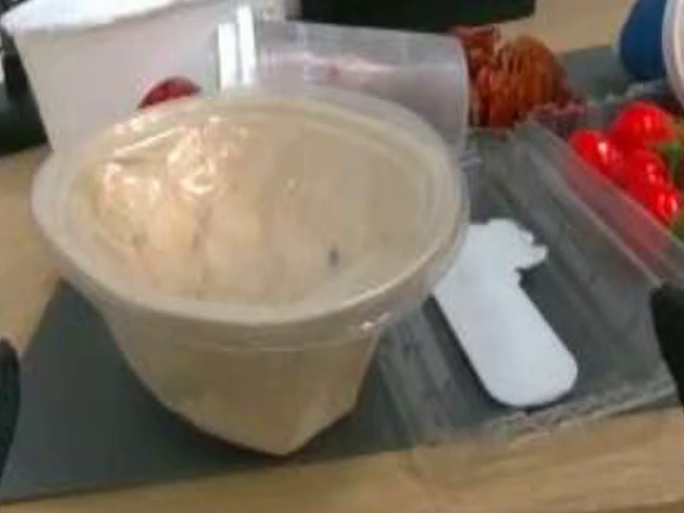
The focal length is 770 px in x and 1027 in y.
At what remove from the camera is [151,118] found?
1.167 feet

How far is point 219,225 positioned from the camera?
340 mm

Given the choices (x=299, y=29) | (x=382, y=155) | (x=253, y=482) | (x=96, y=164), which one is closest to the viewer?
(x=253, y=482)

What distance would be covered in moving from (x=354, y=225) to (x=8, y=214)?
0.991 feet

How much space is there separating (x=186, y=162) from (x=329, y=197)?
77mm

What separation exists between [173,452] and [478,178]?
0.206 meters

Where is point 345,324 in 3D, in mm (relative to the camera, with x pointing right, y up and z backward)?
(0, -14, -200)

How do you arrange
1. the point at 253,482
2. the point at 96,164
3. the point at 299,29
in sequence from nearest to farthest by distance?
the point at 253,482, the point at 96,164, the point at 299,29

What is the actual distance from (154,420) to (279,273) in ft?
0.233

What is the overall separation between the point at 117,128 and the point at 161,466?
14.3cm

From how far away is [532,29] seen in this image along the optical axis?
68.7 cm

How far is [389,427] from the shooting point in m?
0.264

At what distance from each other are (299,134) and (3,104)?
0.380 metres

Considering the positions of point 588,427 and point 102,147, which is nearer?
point 588,427

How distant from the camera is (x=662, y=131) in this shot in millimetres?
373

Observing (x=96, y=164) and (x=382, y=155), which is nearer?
(x=382, y=155)

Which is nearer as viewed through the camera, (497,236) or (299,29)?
(497,236)

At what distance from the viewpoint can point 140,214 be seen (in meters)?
0.333

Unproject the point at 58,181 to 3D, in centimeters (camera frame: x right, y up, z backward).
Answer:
(-11.4, 2.2, -29.9)

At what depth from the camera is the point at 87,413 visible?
11.33 inches

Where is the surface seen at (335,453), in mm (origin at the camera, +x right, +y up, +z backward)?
(-3, -50, -257)

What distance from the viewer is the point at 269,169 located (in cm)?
33.9

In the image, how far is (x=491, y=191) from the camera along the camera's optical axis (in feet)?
1.269
